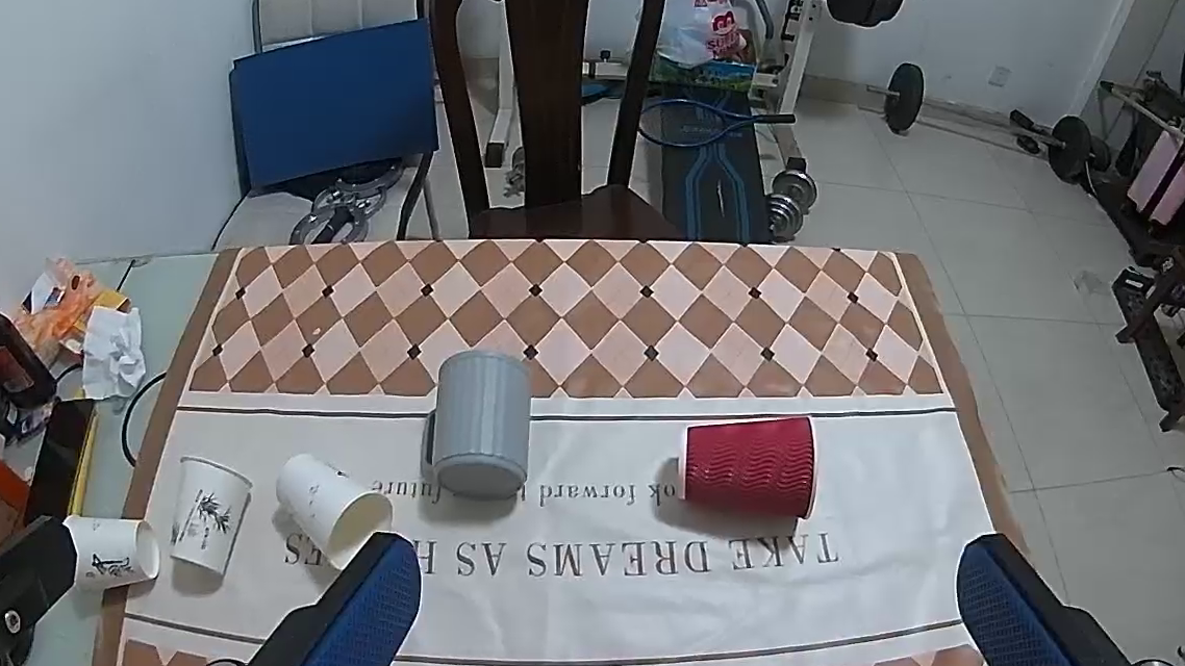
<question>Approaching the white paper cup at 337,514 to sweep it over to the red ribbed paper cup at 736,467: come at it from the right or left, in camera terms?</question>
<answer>left</answer>
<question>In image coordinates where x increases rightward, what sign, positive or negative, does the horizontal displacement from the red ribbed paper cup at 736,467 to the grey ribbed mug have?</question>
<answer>negative</answer>
